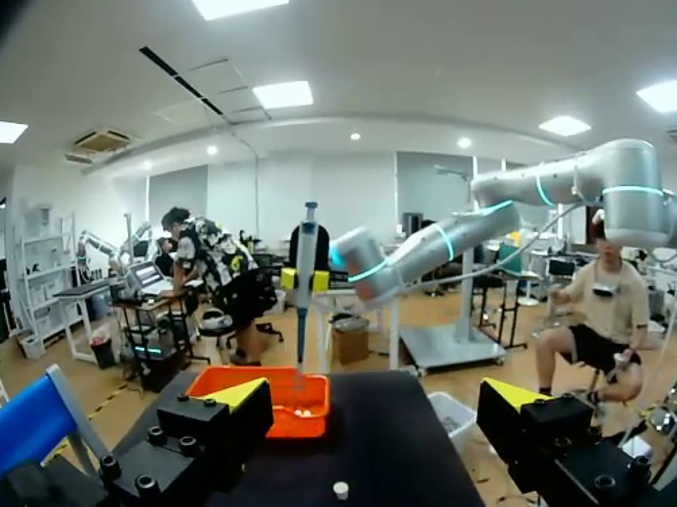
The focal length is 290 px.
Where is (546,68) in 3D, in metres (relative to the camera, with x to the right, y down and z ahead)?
(1.791, -1.767, 1.665)

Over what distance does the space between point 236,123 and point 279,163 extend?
166.2 centimetres

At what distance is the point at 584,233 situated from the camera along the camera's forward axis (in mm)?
4894

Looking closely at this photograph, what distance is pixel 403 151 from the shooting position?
522.6cm

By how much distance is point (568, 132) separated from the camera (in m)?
2.913

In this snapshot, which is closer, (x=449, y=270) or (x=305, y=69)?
(x=305, y=69)

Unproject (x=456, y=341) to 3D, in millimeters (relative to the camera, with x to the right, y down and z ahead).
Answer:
(1038, 779, 2297)

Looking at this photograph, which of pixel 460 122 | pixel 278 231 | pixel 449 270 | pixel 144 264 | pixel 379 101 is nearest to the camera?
pixel 144 264

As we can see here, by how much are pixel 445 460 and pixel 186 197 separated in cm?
610.6

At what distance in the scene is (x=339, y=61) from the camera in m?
2.184

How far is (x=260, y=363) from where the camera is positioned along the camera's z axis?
2318mm

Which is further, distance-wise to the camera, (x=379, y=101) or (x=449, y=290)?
(x=449, y=290)

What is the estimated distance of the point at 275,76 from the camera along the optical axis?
2.385 m

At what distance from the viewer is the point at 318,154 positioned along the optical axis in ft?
16.967

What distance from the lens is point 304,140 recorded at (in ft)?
14.548

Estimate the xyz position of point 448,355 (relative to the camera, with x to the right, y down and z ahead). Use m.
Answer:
(0.870, 0.812, 2.065)

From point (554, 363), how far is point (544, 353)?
121mm

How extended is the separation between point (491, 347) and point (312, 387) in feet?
6.848

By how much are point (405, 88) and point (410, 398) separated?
310.7 cm

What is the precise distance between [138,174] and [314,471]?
6.322 metres

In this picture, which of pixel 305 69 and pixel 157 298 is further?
pixel 305 69

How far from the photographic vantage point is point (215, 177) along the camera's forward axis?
5225 millimetres

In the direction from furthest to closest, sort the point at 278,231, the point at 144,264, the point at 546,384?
the point at 278,231, the point at 144,264, the point at 546,384
